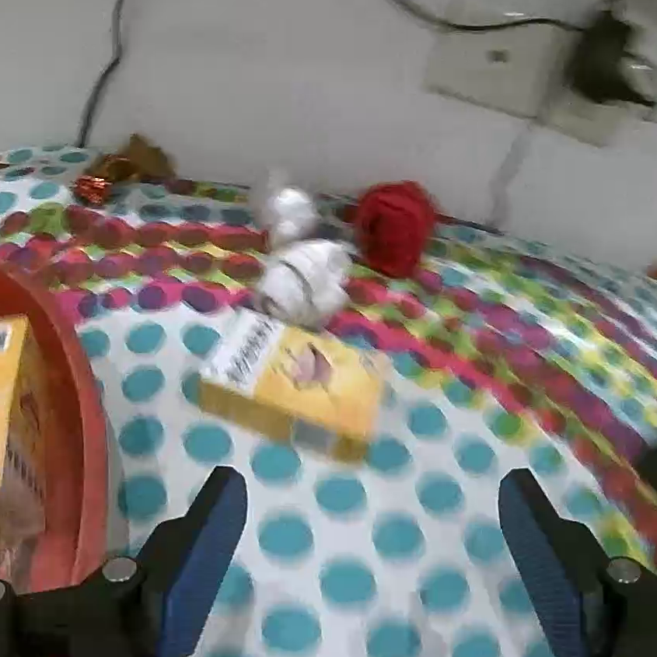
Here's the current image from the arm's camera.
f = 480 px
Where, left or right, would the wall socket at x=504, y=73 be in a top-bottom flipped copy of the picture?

right

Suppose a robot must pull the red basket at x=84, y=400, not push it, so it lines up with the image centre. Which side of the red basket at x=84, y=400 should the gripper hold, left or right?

right

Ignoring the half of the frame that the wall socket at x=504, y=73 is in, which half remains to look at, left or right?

left

